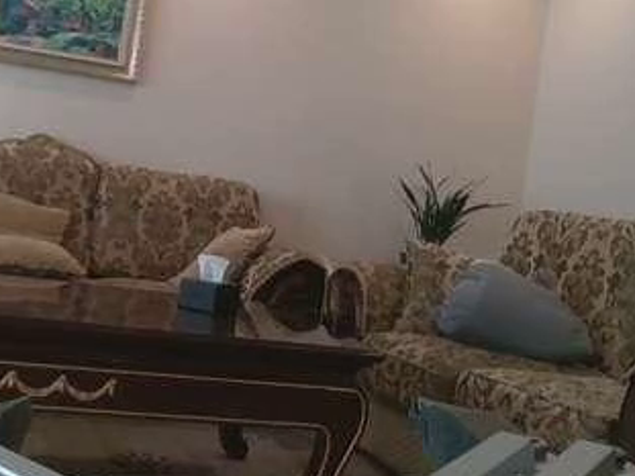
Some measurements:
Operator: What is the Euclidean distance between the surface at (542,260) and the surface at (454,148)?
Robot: 1.53 m
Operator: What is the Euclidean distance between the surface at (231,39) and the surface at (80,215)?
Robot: 1.21 m
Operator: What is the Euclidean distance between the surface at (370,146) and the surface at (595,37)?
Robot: 1.24 m
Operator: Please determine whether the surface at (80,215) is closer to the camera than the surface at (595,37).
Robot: yes
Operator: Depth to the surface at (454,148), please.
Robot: 4.48 m
